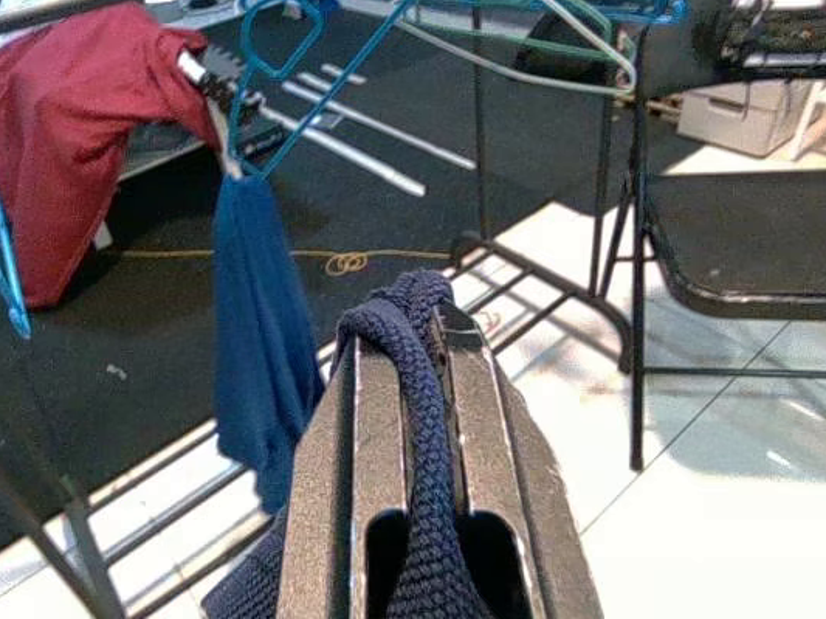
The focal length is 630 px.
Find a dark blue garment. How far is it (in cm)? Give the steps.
Pixel: (268, 382)
Edge pixels: (217, 344), (313, 343)
Apparent size = sqrt((313 - 217)**2 + (344 - 343)**2) = 96 px
Physical size ~ 12.3 cm
Depth = focal length * physical size / apparent size = 630 * 12.3 / 96 = 80.7 cm
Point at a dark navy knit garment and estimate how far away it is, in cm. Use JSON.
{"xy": [434, 588], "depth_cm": 6.5}
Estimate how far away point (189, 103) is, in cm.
162.6
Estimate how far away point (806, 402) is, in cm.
120.4
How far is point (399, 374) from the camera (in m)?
0.083
